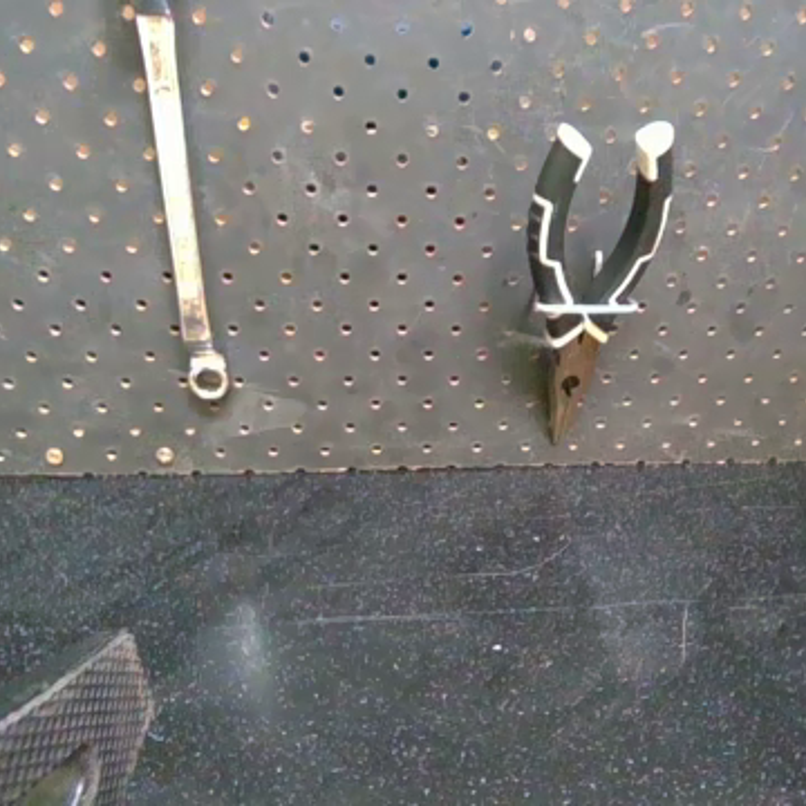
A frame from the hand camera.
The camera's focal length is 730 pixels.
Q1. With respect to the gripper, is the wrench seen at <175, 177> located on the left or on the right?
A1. Left.

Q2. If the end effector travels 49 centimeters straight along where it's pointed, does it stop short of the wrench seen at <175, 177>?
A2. No.

